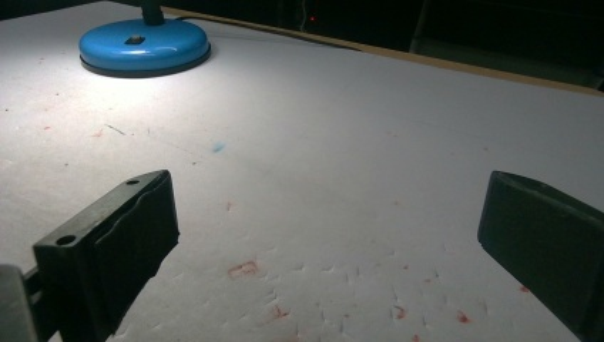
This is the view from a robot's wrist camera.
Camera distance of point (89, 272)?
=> 2.2 inches
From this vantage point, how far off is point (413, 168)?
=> 8.6 inches
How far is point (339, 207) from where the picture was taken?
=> 7.3 inches
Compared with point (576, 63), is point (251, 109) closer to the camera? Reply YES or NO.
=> YES
